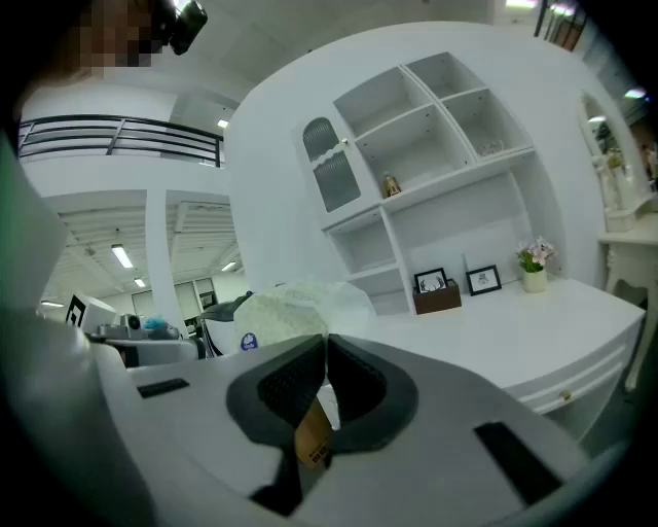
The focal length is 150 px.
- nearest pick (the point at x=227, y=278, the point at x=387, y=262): the point at x=387, y=262
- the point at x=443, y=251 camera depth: 67.8 cm
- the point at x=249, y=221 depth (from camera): 151.3 cm
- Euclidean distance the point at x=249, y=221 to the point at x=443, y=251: 169.1 cm
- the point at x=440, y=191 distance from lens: 59.5 cm
